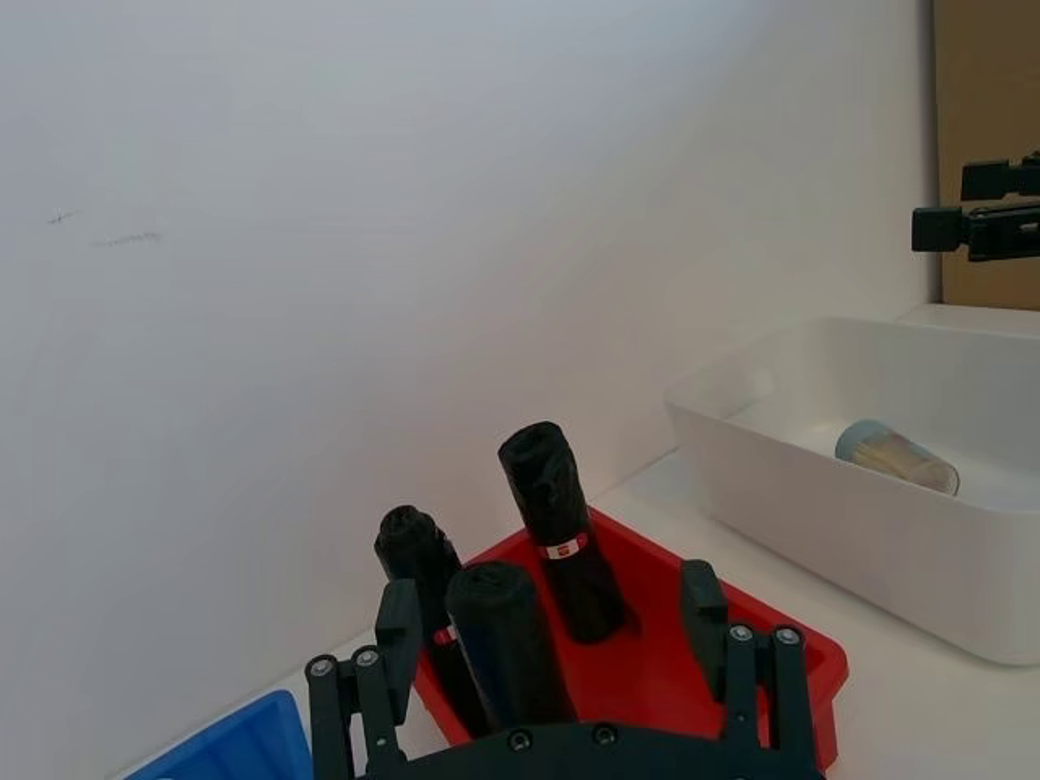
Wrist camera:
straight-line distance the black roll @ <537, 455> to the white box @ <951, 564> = 9.2 in
